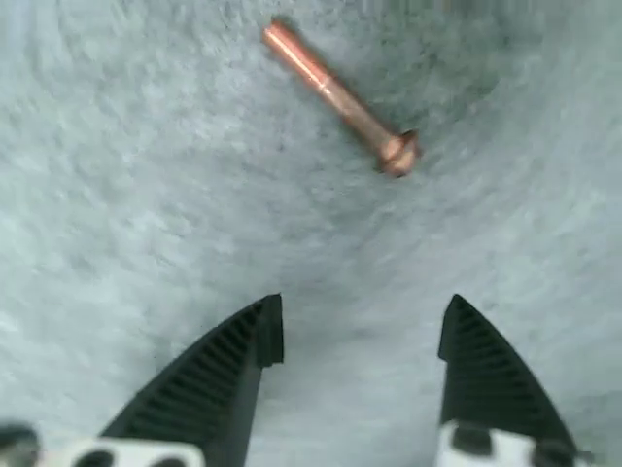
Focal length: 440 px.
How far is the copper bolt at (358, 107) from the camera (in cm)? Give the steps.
True size ≈ 7.6 cm
Edge pixels: (275, 18), (413, 166)
Apparent size = √((413 − 275)² + (166 − 18)²) = 202 px
Depth = focal length × true size / apparent size = 440 × 7.6 / 202 = 16.6 cm
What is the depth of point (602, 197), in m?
0.195
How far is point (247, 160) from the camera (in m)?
0.182
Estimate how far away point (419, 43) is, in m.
0.168
